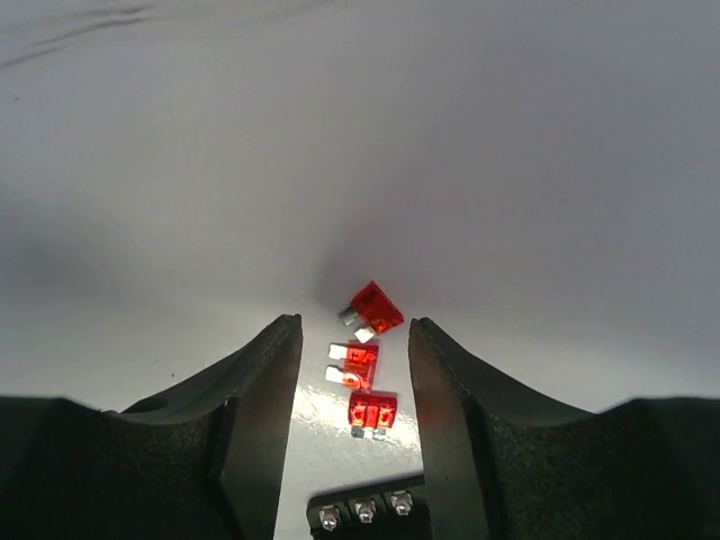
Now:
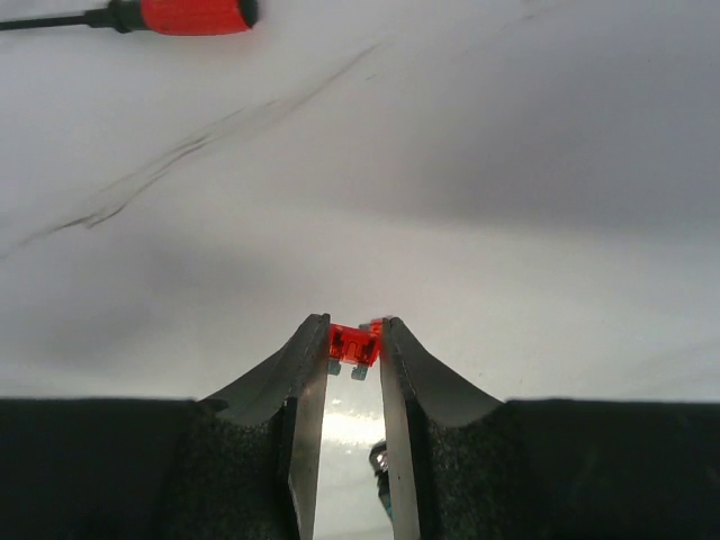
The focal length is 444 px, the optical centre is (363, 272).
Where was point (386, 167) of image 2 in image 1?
[423, 137]
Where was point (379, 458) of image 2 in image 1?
[321, 512]
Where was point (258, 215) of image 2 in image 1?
[213, 158]
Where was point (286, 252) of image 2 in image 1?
[246, 223]
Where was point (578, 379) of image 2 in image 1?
hidden
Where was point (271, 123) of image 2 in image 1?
[265, 20]
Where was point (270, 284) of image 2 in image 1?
[212, 263]
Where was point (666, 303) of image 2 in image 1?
[698, 383]
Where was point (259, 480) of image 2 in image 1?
on the gripper
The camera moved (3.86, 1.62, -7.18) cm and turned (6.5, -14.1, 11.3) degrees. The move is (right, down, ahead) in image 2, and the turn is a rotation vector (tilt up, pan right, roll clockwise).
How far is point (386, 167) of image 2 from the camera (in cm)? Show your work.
Match in image 1: (423, 137)
Lens distortion: small
With the camera's turn undone = (423, 137) rotated by (-6.5, 14.1, -11.3) degrees = (512, 164)
Shift in x = 512 - 386 = 126 px
Pixels from centre = 512 - 363 = 149 px
Depth = (focal length * move right - pixels from centre * move ahead) / shift = (444 * 3.86 - 149 * (-7.18)) / 126 = (1713.84 - (-1069.82)) / 126 = 2783.66 / 126 = 22.1 cm
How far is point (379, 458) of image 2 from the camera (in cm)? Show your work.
Match in image 1: (321, 512)
Lens distortion: small
With the camera's turn undone = (321, 512) rotated by (-6.5, 14.1, -11.3) degrees = (489, 580)
Shift in y = 580 - 458 = 122 px
Pixels from centre = 580 - 272 = 308 px
Depth = (focal length * move down - pixels from centre * move ahead) / shift = (444 * 1.62 - 308 * (-7.18)) / 122 = (719.28 - (-2211.44)) / 122 = 2930.72 / 122 = 24.0 cm
